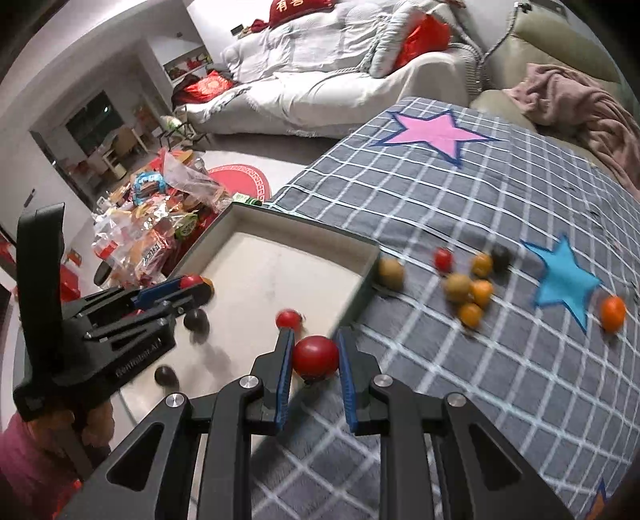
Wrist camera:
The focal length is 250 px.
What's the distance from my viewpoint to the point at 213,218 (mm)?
~674 mm.

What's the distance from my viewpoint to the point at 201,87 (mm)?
~1739 mm.

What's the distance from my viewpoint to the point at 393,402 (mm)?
~64 mm.

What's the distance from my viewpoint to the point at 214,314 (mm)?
~257 mm.

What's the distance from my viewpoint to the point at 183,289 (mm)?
~174 mm.

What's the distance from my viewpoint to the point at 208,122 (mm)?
~1850 mm.

